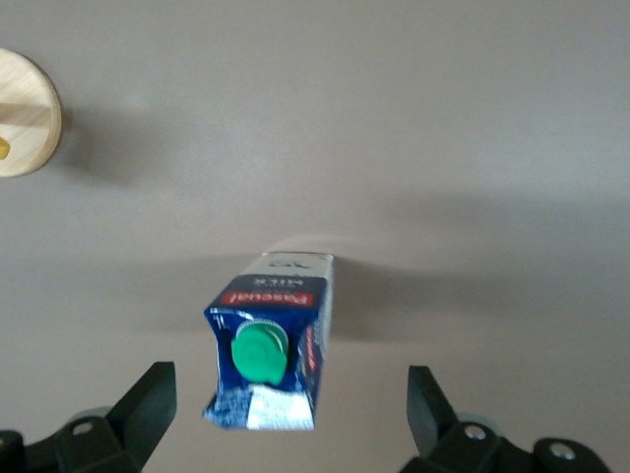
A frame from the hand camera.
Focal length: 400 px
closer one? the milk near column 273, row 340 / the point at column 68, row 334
the milk near column 273, row 340

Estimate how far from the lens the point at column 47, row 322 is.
17.8 inches

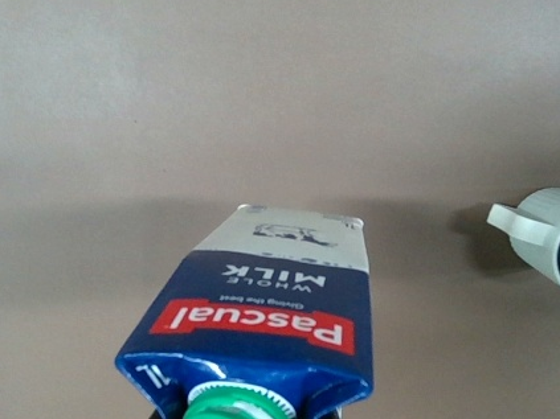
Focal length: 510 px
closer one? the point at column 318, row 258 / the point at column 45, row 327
the point at column 318, row 258

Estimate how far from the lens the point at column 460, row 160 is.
18.8 inches

